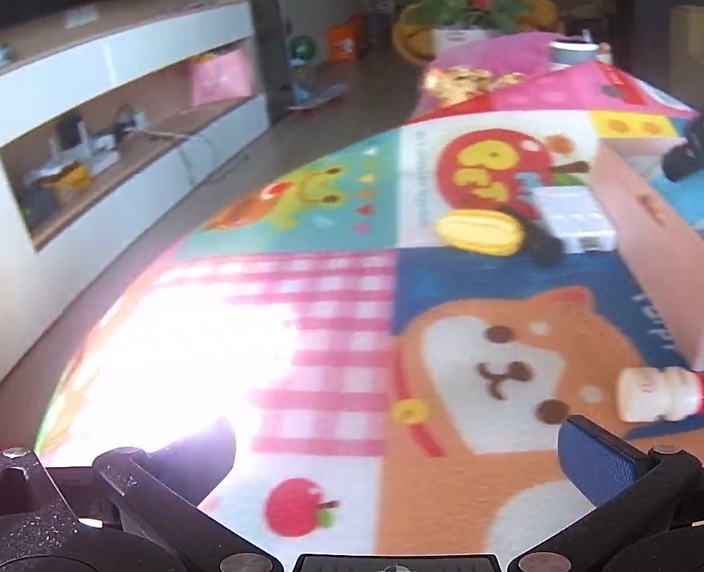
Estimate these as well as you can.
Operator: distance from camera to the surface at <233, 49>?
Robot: 92.5 in
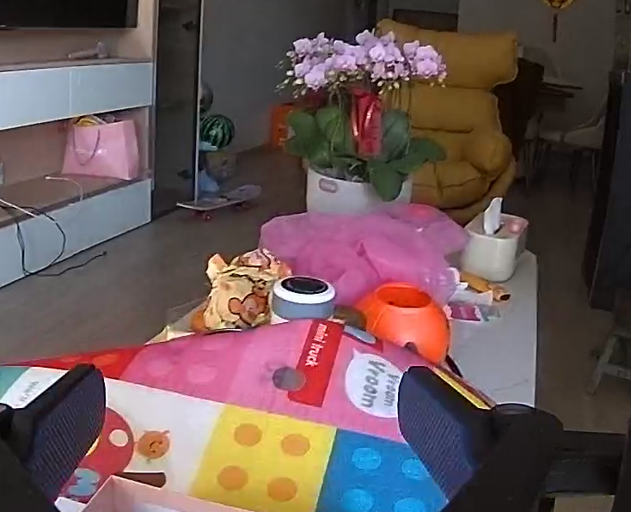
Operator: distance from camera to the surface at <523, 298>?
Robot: 50.1 in
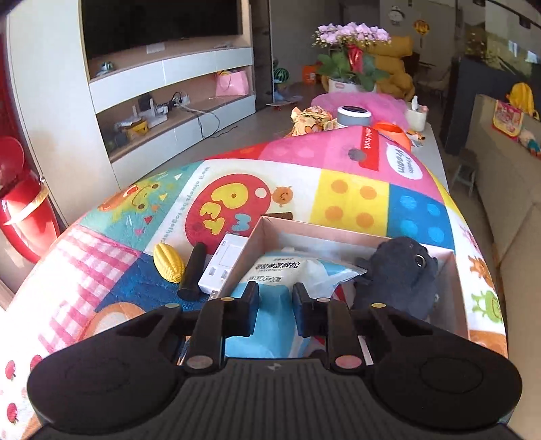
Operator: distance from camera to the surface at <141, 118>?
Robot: 58.4 in
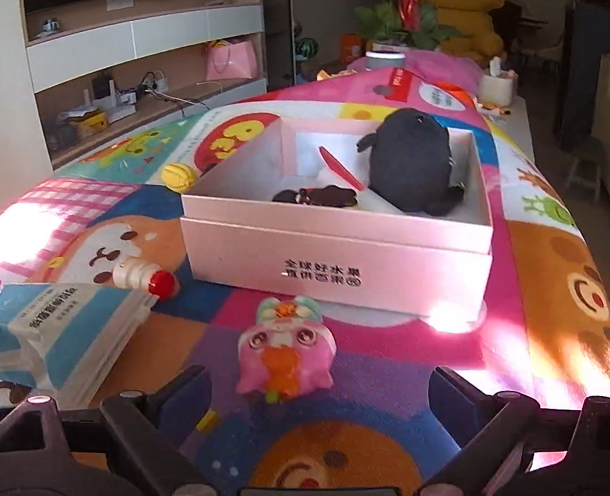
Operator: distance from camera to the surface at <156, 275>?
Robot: 10.7 in
